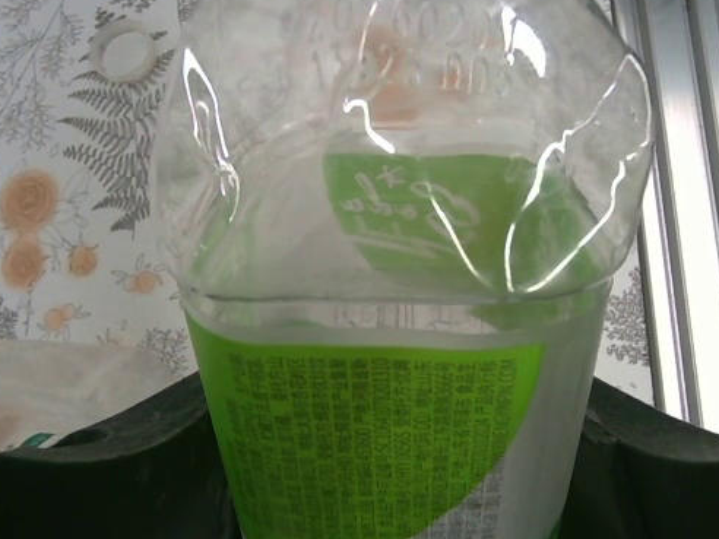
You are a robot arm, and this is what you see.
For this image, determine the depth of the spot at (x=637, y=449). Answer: 6.4 cm
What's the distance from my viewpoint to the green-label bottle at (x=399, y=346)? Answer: 6.0 cm
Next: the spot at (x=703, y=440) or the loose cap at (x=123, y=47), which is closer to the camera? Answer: the spot at (x=703, y=440)
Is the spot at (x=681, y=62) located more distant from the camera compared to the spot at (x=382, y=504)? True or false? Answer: true
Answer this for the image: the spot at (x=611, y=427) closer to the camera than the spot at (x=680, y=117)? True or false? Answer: true
